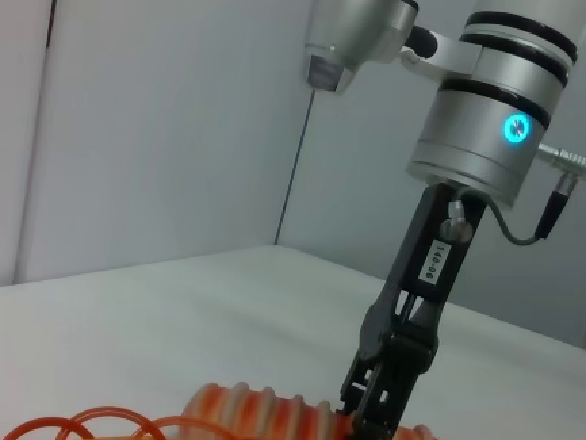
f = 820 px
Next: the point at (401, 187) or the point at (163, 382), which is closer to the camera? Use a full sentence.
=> Comparing the point at (401, 187) and the point at (163, 382), the smaller distance from the camera belongs to the point at (163, 382).
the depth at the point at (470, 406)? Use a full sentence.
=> As far as I can tell, the point at (470, 406) is 60.5 cm from the camera.
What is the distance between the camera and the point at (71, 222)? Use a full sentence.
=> In camera coordinates, the point at (71, 222) has a depth of 67.1 cm.
